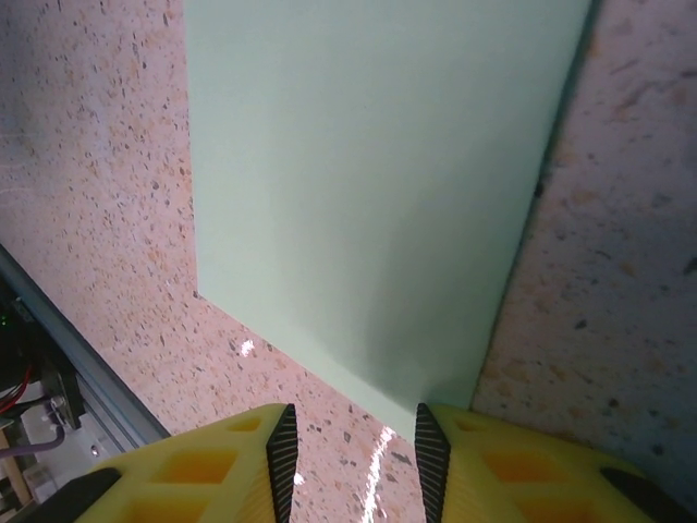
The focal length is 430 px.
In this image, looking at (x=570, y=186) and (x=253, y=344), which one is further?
(x=253, y=344)

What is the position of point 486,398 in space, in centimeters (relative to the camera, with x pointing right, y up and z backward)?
(2.6, -2.5, -8.2)

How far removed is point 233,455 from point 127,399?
0.23m

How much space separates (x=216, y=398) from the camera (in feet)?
0.54

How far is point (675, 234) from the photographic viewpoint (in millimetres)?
55

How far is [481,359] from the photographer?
8.0cm

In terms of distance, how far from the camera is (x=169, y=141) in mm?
130

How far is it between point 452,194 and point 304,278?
47 millimetres

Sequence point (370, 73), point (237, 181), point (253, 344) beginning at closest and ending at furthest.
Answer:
point (370, 73)
point (237, 181)
point (253, 344)

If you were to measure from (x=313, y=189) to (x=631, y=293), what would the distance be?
64 mm

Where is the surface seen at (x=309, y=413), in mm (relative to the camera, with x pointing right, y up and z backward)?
(-12, -43, -124)

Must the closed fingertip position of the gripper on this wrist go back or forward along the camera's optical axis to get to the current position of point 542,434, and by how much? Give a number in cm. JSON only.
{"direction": "back", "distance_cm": 1.9}

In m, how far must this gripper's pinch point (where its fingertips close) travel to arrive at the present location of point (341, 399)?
0.02

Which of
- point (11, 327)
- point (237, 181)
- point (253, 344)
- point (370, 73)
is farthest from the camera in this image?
point (11, 327)

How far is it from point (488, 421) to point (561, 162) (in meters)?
0.05

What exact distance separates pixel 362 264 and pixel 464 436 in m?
0.04

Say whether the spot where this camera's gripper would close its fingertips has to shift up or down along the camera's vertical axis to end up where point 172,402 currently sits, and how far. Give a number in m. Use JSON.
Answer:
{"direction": "down", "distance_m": 0.030}

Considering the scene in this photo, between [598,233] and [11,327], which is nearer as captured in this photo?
[598,233]

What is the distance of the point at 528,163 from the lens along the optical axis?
64 millimetres

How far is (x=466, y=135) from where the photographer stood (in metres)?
0.07

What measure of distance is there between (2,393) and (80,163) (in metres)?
0.29

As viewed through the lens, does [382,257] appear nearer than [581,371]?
No

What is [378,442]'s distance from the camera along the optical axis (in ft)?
0.35

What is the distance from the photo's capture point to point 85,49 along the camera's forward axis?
0.489 feet

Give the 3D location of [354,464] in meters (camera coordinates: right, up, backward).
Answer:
(0.001, -0.055, -0.118)

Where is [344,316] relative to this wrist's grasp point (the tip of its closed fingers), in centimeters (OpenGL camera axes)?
(-0.3, 2.3, -0.9)

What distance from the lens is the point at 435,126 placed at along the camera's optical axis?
0.07 m
